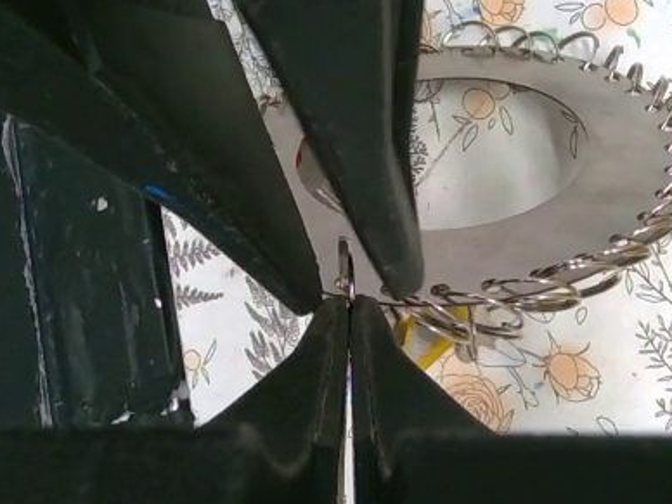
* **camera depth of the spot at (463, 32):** 10.1 in.
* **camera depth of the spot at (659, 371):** 9.2 in.
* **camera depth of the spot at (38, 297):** 12.3 in.
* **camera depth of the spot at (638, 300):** 9.3 in.
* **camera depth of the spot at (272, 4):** 3.1 in.
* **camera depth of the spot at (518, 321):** 9.6 in.
